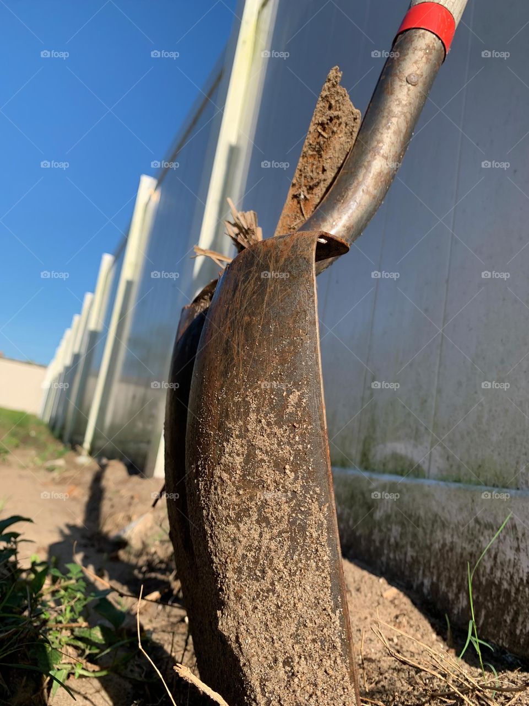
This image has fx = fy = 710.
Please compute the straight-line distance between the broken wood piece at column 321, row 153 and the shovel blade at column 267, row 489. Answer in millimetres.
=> 253mm.
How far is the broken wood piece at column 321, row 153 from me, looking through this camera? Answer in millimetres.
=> 503mm.
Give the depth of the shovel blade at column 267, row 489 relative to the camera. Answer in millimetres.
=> 369mm.
